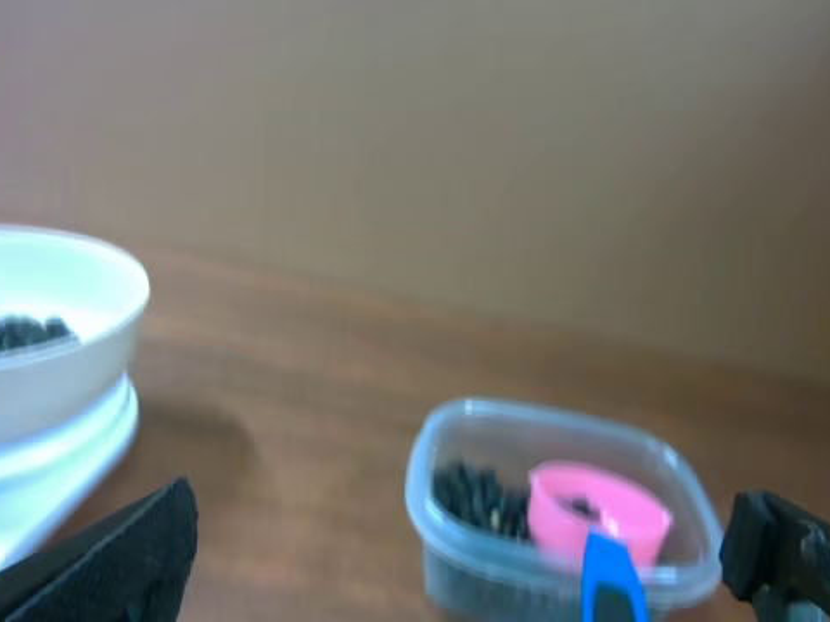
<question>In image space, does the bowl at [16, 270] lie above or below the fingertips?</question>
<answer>Above</answer>
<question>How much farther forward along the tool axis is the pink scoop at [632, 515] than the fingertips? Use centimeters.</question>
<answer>17.0 centimeters</answer>
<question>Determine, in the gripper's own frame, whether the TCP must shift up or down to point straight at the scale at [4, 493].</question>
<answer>Down</answer>
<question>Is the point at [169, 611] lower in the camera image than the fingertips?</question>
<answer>Yes</answer>
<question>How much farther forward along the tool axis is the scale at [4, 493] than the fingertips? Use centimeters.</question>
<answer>13.7 centimeters</answer>
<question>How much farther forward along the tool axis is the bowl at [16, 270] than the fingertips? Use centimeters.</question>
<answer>26.0 centimeters</answer>
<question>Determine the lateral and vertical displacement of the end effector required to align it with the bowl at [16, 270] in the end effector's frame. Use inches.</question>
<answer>Left by 11.5 inches, then down by 2.1 inches</answer>
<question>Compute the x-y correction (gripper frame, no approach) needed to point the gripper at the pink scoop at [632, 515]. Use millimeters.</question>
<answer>Right by 91 millimeters, then down by 168 millimeters</answer>
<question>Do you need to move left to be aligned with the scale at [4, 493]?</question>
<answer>Yes</answer>
